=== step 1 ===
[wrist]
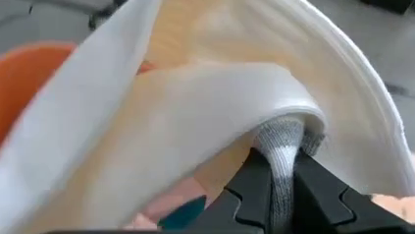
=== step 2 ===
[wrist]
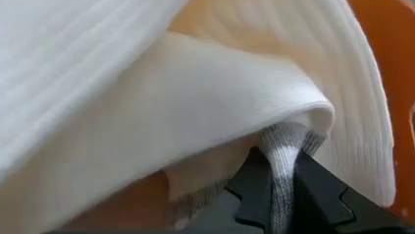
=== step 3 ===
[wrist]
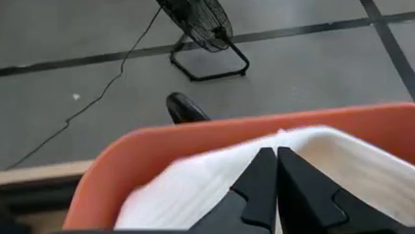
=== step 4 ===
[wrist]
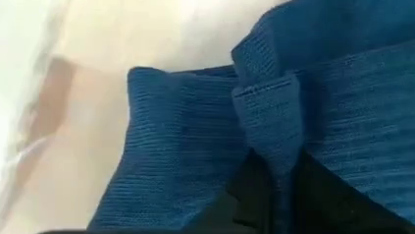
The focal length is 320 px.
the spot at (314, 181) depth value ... 7.5 centimetres
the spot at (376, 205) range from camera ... 6.3 centimetres
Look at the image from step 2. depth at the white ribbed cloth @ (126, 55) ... 9.4 centimetres
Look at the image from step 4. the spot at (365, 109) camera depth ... 8.5 centimetres
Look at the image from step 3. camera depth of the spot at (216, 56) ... 166.3 centimetres
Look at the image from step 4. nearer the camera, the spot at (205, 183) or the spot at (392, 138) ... The spot at (392, 138)
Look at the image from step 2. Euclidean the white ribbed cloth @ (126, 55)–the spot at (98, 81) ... 1.1 centimetres
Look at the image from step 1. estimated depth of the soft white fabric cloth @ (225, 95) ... 10.3 centimetres
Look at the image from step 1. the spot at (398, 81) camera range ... 200.6 centimetres
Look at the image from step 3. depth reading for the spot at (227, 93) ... 147.0 centimetres
